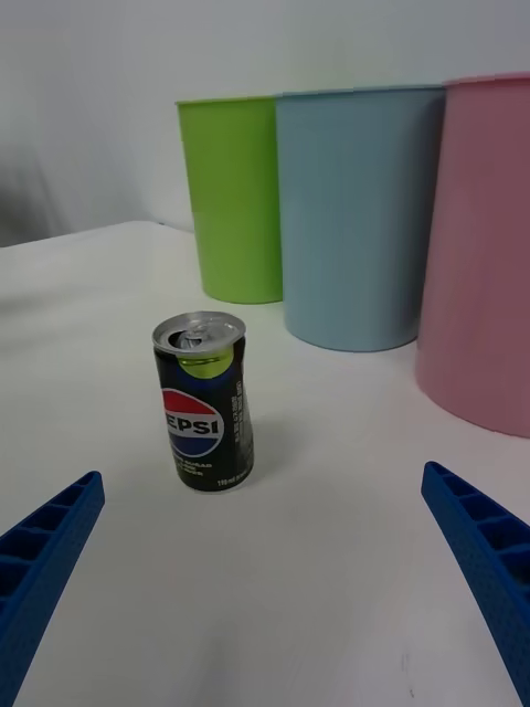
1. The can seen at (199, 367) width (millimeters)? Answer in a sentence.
The span of the can seen at (199, 367) from edge to edge is 47 millimeters.
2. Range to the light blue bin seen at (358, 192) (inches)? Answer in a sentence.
The distance between the lens and the light blue bin seen at (358, 192) is 13.6 inches.
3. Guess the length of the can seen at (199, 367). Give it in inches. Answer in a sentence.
Physically, the can seen at (199, 367) is about 4.3 inches in length.
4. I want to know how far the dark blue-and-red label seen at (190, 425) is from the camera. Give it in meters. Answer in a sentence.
In this image, the depth of the dark blue-and-red label seen at (190, 425) is roughly 0.247 meters.
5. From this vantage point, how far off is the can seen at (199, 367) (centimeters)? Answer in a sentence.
The z-distance from the camera to the can seen at (199, 367) is 22.7 centimeters.
